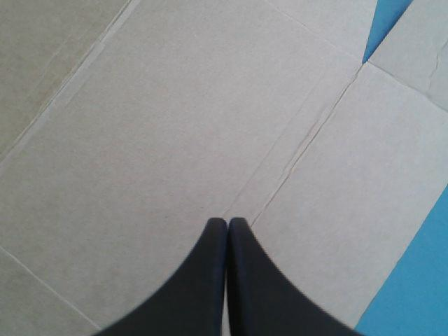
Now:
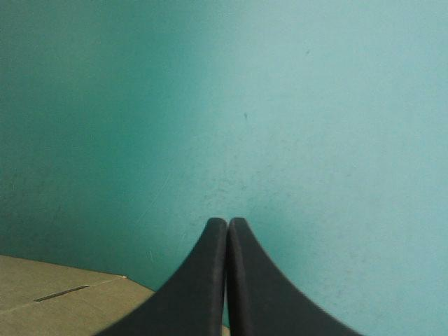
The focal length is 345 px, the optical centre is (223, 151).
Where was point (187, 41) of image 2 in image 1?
out of view
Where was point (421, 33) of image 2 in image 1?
out of view
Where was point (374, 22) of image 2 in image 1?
out of view
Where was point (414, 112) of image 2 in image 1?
out of view
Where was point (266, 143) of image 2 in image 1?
out of view
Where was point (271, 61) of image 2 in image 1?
out of view
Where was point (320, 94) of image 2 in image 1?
out of view
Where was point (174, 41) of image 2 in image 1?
out of view
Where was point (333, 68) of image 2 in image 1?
out of view
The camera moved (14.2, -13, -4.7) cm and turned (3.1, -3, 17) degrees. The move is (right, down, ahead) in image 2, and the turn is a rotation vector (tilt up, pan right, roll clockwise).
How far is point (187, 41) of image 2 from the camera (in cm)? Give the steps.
In image 1: out of view, so can't triangulate
Estimated depth ≈ 35.7 cm
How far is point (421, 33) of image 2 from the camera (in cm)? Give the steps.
In image 1: out of view, so can't triangulate
Estimated depth ≈ 33.7 cm
